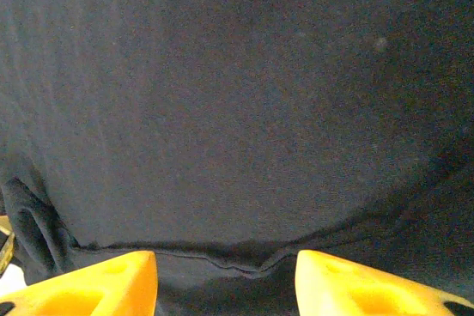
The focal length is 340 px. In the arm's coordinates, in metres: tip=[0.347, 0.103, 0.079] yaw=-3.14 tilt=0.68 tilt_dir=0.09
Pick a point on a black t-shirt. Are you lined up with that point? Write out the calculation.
Black t-shirt: at (221, 108)
Where the gripper would land, going straight down: (321, 168)
Error right in the picture ~ -0.051 m
Error up in the picture ~ 0.014 m
Picture right, in the arm's axes = (cos(yaw), sin(yaw)) = (cos(-3.14), sin(-3.14)) = (-1.000, -0.002)
Picture up, in the arm's axes = (-sin(yaw), cos(yaw)) = (0.002, -1.000)
Move = error right * picture right + error up * picture up = -0.051 * (-1.000, -0.002) + 0.014 * (0.002, -1.000) = (0.051, -0.014) m
Goal = tip + move = (0.347, 0.103) + (0.051, -0.014) = (0.398, 0.089) m
Distance to move = sqrt(0.051**2 + (-0.014)**2) = 0.053 m
Lined up (within 0.02 m)? 0.053 >= 0.02, so no
